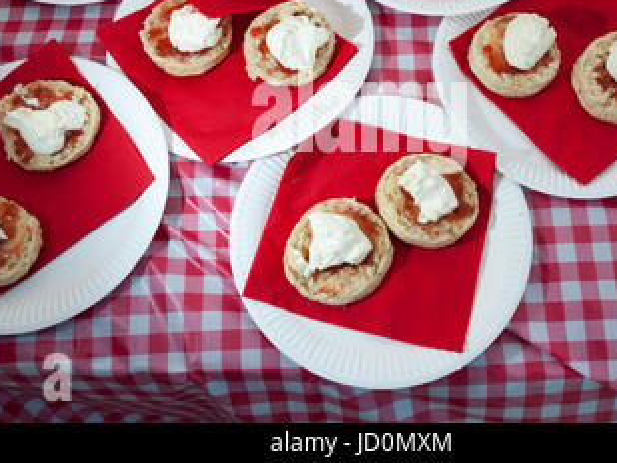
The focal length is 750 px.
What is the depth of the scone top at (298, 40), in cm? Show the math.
Edge pixels: (267, 31), (319, 59)
Actual size ≈ 4.9 cm
Size in the image = sqrt((319 - 267)^2 + (59 - 31)^2) = 59 px
Distance from the camera = focal length * actual size / size in the image = 750 * 4.9 / 59 = 62.3 cm
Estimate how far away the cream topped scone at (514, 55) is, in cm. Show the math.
Edge pixels: (467, 56), (560, 56)
Actual size ≈ 7.8 cm
Size in the image = 560 - 467 = 93 px
Distance from the camera = focal length * actual size / size in the image = 750 * 7.8 / 93 = 62.9 cm
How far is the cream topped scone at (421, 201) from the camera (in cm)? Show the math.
Edge pixels: (375, 202), (480, 202)
Actual size ≈ 8.0 cm
Size in the image = 480 - 375 = 105 px
Distance from the camera = focal length * actual size / size in the image = 750 * 8.0 / 105 = 57.1 cm
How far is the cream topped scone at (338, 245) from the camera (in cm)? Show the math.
Edge pixels: (282, 254), (394, 253)
Actual size ≈ 8.3 cm
Size in the image = sqrt((394 - 282)^2 + (254 - 253)^2) = 112 px
Distance from the camera = focal length * actual size / size in the image = 750 * 8.3 / 112 = 55.6 cm
